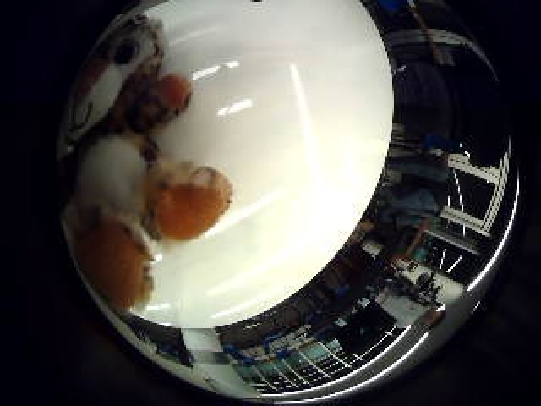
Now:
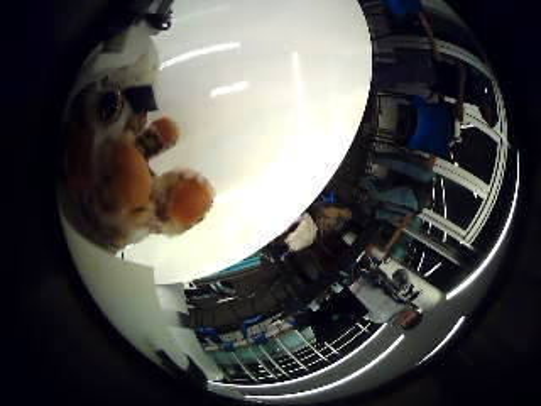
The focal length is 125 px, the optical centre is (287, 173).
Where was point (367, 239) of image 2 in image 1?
[392, 251]
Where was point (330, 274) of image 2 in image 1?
[355, 287]
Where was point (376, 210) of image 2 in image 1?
[396, 217]
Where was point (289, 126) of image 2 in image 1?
[329, 173]
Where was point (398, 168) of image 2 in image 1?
[415, 171]
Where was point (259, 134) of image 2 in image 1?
[298, 192]
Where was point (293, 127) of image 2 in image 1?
[333, 174]
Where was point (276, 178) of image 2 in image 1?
[315, 231]
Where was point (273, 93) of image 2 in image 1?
[310, 138]
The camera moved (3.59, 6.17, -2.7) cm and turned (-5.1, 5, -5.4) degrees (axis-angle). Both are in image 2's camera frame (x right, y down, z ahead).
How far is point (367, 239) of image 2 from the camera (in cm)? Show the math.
In image 1: (392, 251)
Lens distortion: too large to triangulate
Depth by eye: about 72.8 cm
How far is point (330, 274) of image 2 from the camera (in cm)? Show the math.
In image 1: (355, 287)
Lens distortion: too large to triangulate
Depth by eye: about 67.2 cm
